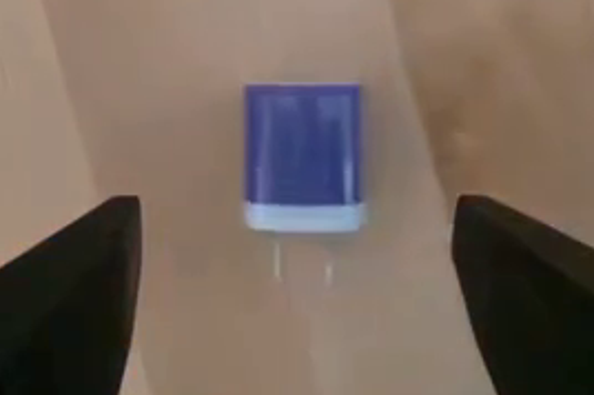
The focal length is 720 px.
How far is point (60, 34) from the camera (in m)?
0.201
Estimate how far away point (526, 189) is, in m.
0.182
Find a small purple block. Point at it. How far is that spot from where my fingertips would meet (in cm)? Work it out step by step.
Where the fingertips would meet: pixel (311, 227), depth ≈ 10.9 cm
Small purple block: pixel (304, 149), depth ≈ 17.0 cm
Forward = object depth - fingertip depth = 17.0 - 10.9 = 6.1 cm
Right of the fingertips ≈ 0.4 cm
Down from the fingertips ≈ -0.8 cm
Straight-line distance = √(forward² + right² + down²) = √(6.1² + 0.4² + (-0.8)²) = 6.2 cm
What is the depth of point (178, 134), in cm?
19.7
